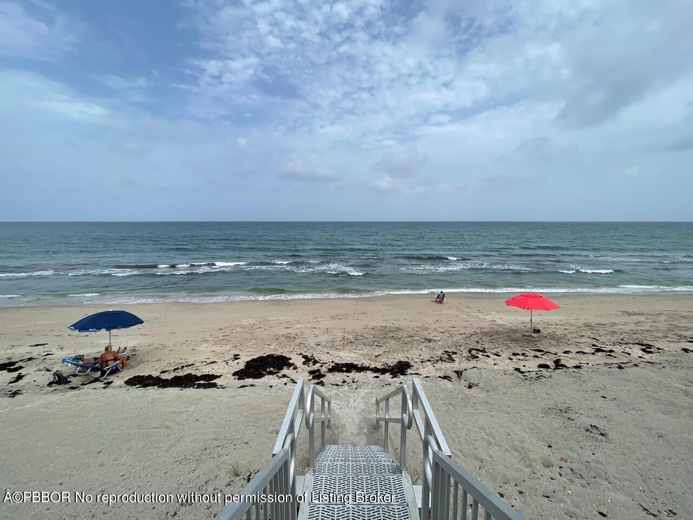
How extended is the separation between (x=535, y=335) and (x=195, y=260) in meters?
32.2

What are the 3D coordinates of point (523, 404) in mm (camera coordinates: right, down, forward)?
(3796, 3100, 6348)

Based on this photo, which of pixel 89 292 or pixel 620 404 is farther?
pixel 89 292

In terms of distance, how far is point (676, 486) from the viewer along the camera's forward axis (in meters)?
4.23

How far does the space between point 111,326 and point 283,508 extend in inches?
329

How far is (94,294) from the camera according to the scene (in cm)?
1872

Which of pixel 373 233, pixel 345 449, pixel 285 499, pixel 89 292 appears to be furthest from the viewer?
pixel 373 233

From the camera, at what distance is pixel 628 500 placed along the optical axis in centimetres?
403

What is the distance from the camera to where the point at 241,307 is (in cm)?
1576

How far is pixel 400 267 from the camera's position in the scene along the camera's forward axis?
94.3 ft

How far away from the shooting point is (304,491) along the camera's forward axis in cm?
322

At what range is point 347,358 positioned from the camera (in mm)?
8992

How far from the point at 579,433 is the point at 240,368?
25.3 feet

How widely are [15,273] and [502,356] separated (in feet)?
117

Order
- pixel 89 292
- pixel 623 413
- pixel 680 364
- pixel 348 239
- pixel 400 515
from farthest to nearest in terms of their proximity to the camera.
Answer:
1. pixel 348 239
2. pixel 89 292
3. pixel 680 364
4. pixel 623 413
5. pixel 400 515

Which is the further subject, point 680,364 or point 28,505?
point 680,364

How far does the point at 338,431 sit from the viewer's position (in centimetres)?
563

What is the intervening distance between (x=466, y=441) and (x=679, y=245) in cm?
6693

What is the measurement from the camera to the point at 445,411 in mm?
6133

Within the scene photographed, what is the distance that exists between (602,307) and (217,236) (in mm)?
64491

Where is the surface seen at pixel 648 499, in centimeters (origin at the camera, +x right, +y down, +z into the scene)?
(411, 326, 404)

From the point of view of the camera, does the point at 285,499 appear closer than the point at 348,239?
Yes

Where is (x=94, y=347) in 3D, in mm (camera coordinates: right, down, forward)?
(-8625, 2993, 10148)
